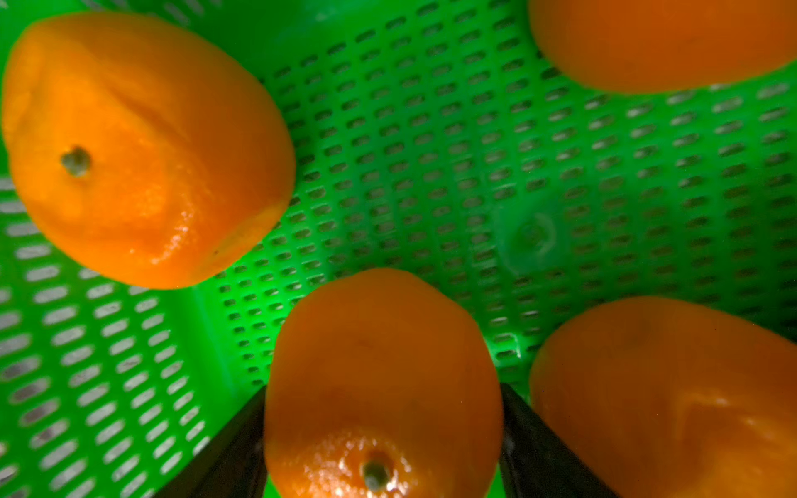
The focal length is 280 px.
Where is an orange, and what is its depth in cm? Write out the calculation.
Location: (153, 163)
Opposite edges: (91, 268), (189, 32)
Size in pixels = √((189 - 91)² + (268 - 32)²) = 256 px
Real size ≈ 6.8 cm
Distance = focal length · real size / size in pixels = 280 · 6.8 / 256 = 7.4 cm
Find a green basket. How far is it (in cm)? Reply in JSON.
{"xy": [554, 198], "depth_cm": 10.2}
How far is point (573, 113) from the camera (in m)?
0.097
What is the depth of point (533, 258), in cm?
10.6
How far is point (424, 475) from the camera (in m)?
0.061
